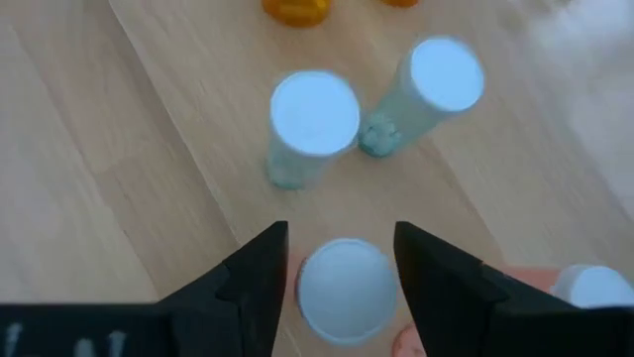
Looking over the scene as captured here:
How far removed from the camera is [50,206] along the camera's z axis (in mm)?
167

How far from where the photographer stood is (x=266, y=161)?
5.84 inches

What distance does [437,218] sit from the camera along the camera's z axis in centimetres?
15.9

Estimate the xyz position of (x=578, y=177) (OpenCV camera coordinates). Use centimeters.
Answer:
(15.1, -0.1, 18.2)

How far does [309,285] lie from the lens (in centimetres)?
7.9

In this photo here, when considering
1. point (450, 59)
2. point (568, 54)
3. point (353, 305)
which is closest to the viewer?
point (353, 305)

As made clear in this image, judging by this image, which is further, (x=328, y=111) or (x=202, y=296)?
(x=328, y=111)

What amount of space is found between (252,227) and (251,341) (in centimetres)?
7.9

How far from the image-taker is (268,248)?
3.09 inches

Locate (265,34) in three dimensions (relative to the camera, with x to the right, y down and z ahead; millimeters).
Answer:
(-25, -73, 162)

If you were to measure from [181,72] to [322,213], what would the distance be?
0.304ft

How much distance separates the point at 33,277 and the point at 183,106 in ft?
0.382

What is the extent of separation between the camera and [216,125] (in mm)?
147

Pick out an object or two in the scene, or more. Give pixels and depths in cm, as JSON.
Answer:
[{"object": "white-capped pink bottle", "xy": [345, 291], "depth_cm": 8.0}]

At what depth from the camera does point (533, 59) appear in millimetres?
256

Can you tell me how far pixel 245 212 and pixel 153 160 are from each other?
78 mm

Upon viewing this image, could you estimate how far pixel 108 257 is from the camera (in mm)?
168

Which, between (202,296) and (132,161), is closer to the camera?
(202,296)
